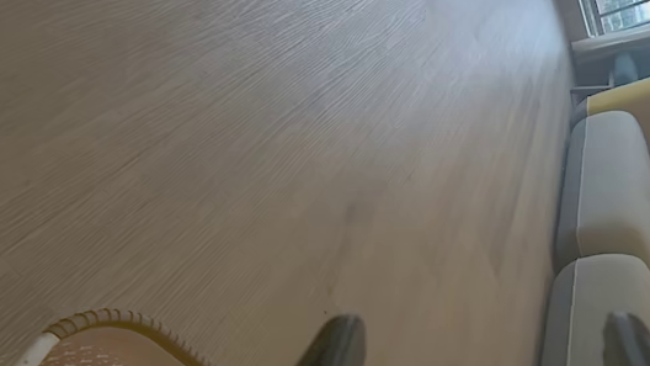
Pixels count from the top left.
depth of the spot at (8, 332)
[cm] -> 54 cm.
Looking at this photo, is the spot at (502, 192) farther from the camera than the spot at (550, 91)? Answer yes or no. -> No.
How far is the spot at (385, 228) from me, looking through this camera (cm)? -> 107 cm.
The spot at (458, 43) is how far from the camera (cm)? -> 170 cm.
